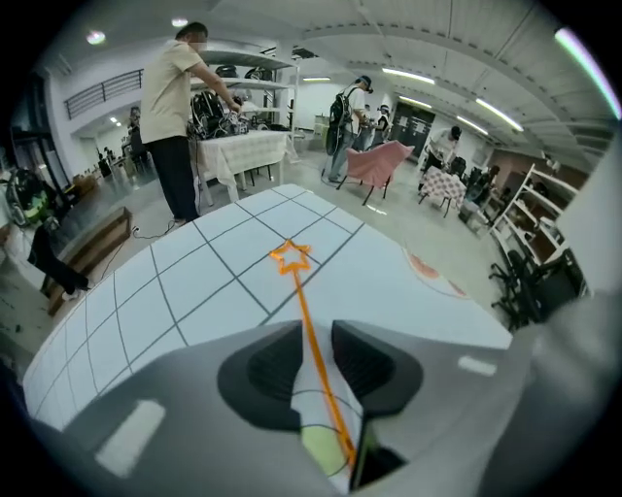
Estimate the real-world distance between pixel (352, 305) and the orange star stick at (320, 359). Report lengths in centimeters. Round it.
6 centimeters
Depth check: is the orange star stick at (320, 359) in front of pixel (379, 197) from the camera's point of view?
Yes
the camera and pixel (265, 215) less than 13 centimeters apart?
No
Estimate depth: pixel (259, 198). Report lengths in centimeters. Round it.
Roughly 23 centimeters.
